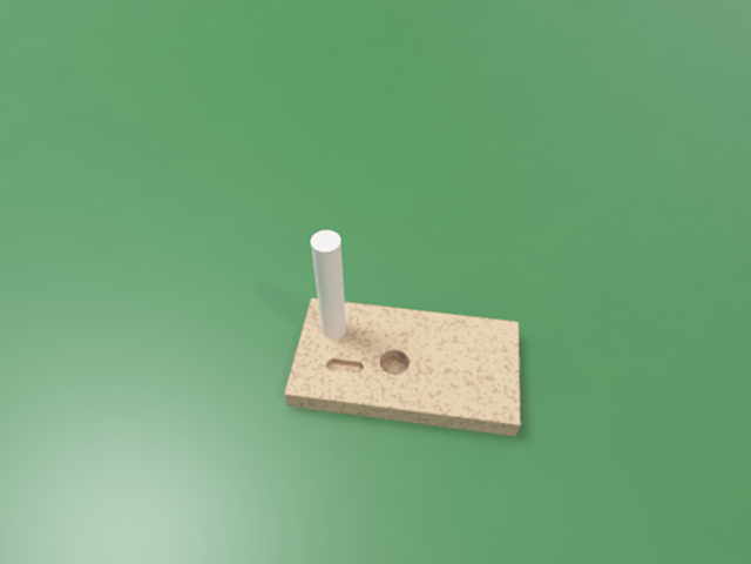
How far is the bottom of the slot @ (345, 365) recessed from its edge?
approximately 5 mm
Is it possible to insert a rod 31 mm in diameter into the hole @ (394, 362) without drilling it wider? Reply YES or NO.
NO
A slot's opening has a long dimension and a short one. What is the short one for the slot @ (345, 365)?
approximately 7 mm
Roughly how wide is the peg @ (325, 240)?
approximately 13 mm
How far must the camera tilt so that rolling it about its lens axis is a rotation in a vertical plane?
approximately 49°
